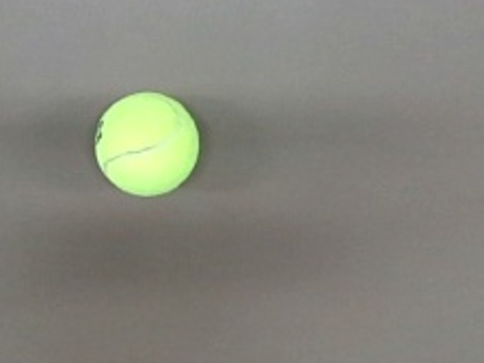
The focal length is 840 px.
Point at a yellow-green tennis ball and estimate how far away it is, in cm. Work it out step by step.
Position in the image: (148, 132)
Edge pixels: (146, 93), (146, 195)
Apparent span = 195 - 93 = 102 px
True span ≈ 6.2 cm
Distance = focal length × true span / apparent span = 840 × 6.2 / 102 = 51.1 cm
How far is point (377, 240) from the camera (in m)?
0.58
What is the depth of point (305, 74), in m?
0.56
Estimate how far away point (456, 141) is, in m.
0.57
